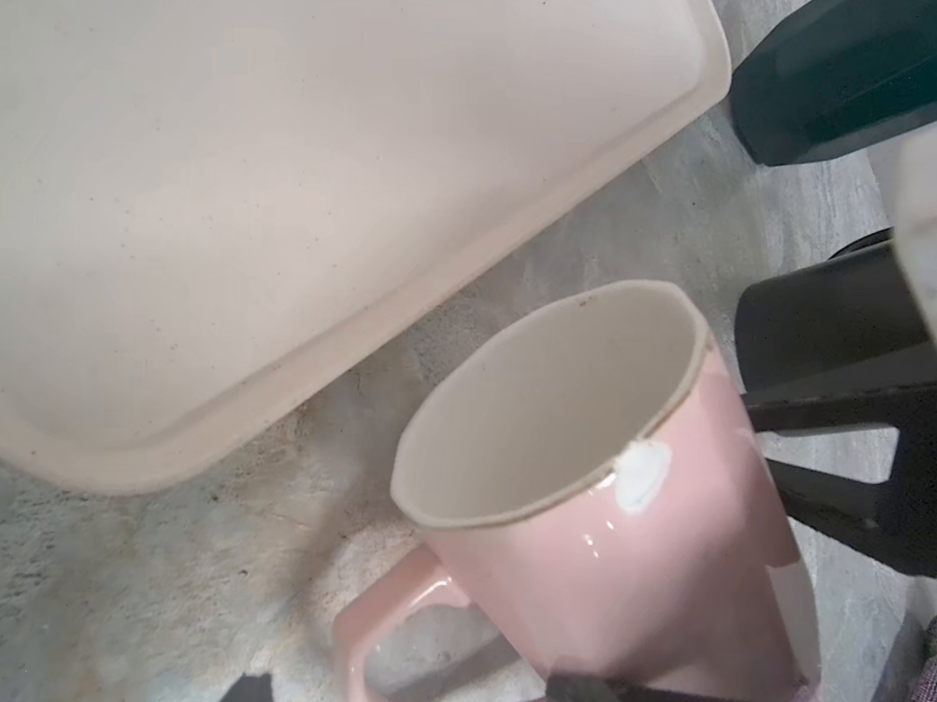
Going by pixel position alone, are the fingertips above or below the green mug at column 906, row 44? below
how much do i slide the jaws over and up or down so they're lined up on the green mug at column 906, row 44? 22.3 cm right, then 8.2 cm up
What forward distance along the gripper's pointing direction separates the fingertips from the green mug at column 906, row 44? 24.4 cm
